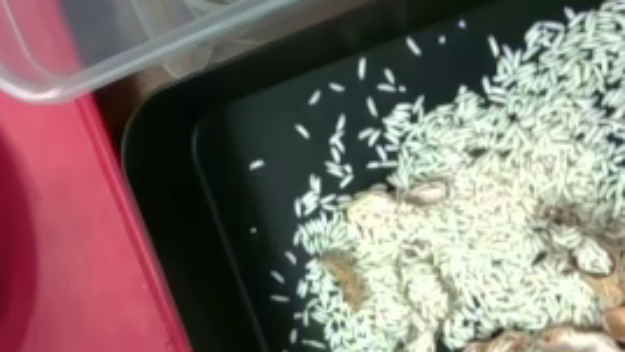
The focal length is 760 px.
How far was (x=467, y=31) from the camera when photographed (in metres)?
0.264

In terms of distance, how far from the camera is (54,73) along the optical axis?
0.204 meters

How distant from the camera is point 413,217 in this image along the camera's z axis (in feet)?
0.904

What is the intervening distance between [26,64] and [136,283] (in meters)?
0.132

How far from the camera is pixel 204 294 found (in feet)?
0.934

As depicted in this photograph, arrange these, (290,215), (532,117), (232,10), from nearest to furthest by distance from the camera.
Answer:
1. (232,10)
2. (532,117)
3. (290,215)

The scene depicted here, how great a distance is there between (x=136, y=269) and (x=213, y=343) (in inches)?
1.98

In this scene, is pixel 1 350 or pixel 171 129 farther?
pixel 1 350

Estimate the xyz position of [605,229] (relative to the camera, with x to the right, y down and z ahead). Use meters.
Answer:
(0.097, 0.019, 0.261)

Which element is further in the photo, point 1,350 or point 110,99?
point 1,350

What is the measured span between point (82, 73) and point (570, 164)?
162 mm

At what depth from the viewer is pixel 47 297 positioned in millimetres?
320

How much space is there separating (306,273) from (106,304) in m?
0.090

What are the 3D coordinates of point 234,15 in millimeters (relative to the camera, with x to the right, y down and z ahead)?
(-19, -37, 179)

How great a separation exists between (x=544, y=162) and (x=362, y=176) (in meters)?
0.062

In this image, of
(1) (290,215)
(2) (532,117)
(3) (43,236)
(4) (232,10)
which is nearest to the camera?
(4) (232,10)

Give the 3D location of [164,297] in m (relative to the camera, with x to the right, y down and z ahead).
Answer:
(-0.061, 0.050, 0.304)

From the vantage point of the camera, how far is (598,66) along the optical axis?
10.09 inches

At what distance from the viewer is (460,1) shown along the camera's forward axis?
0.257 metres

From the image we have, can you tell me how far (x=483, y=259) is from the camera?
10.70 inches

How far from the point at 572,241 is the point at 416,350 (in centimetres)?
6.9

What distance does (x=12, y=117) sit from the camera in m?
0.311
